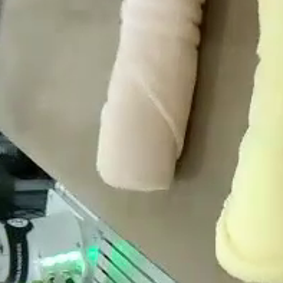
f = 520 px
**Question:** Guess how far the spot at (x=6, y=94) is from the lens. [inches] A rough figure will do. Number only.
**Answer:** 38

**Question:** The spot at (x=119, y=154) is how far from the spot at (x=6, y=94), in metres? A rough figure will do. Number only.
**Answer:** 0.58

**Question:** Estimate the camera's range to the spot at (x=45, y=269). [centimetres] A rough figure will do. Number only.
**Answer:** 92

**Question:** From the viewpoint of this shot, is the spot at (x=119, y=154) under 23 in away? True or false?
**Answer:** true

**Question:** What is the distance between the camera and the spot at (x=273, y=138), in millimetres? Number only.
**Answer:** 296

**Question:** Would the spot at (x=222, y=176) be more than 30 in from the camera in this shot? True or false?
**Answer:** false

